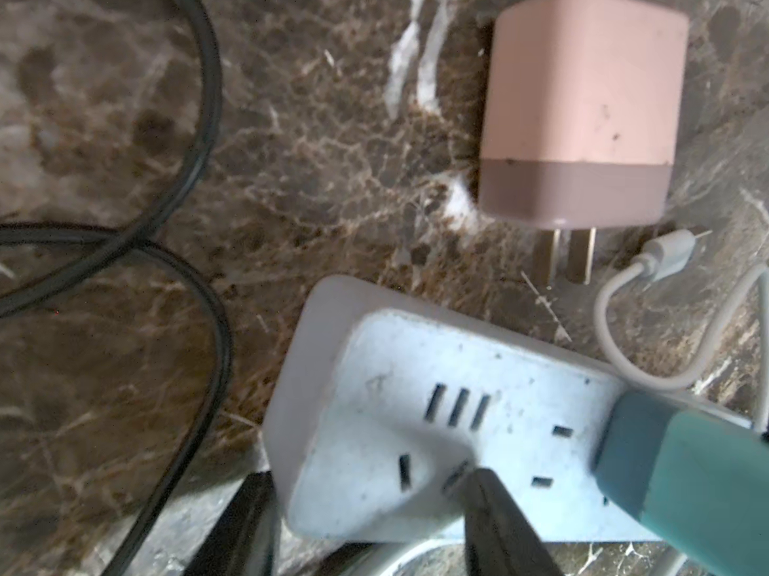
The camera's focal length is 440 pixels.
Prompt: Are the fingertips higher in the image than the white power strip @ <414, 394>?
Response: No.

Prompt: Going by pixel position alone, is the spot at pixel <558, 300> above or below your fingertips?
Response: Above.

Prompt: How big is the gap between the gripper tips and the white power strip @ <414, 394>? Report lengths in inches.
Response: Approximately 1.1 inches.

